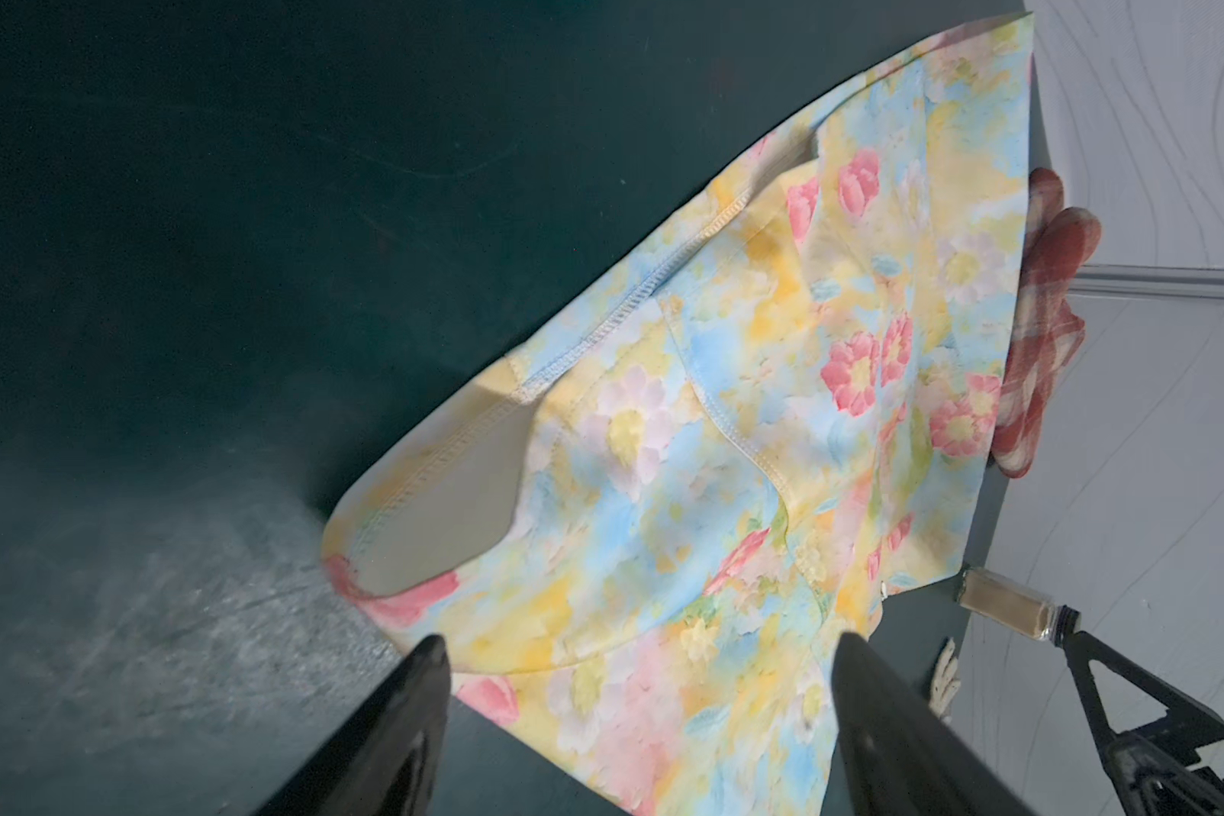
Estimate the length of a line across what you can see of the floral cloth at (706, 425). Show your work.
Physical size ≈ 38.2 cm
Endpoints: (535, 749), (907, 50)
Size in pixels = √((907 - 535)² + (749 - 50)²) = 792 px
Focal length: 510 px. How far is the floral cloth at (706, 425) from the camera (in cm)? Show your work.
Depth = focal length · physical size / size in pixels = 510 · 38.2 / 792 = 24.6 cm
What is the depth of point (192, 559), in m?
0.123
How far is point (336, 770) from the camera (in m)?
0.064
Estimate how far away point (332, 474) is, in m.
0.140
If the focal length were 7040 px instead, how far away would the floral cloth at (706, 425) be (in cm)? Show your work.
Depth = focal length · physical size / size in pixels = 7040 · 38.2 / 792 = 339.6 cm
